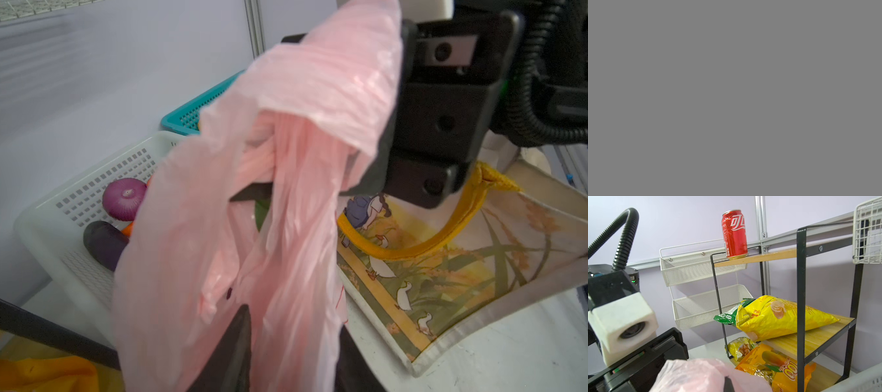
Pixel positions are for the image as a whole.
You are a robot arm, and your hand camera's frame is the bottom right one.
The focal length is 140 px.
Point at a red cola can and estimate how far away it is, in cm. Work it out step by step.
Pixel: (735, 233)
Opposite edges: (723, 235), (745, 232)
Size in pixels = √((745 − 723)² + (235 − 232)²) = 22 px
Physical size ≈ 6.2 cm
Distance = focal length × physical size / size in pixels = 140 × 6.2 / 22 = 39.5 cm
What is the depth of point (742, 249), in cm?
39.8
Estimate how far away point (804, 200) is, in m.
0.460
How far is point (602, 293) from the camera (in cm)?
9.3
